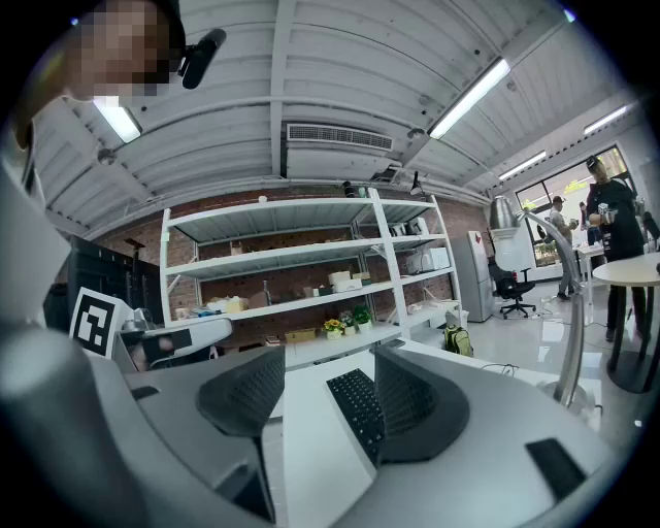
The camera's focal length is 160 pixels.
What's the camera's distance to the spot at (343, 223) (m)? No need to be exact.

~2.0 meters

How far back from the lens is the spot at (243, 347) (m)? No need to be exact.

~1.4 meters

Any keyboard in view? True or false?

true

